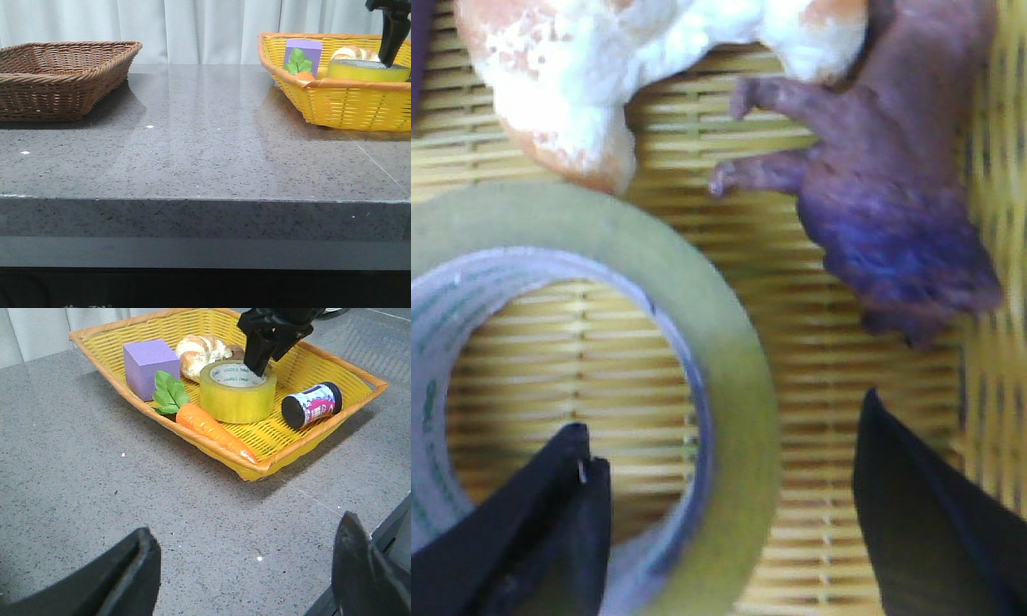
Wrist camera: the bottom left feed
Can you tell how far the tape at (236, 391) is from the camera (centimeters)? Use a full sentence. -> Looking through the camera, the tape at (236, 391) is about 51.7 centimeters away.
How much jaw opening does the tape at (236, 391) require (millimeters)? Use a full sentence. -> To grasp the tape at (236, 391), the gripper must open about 106 millimeters.
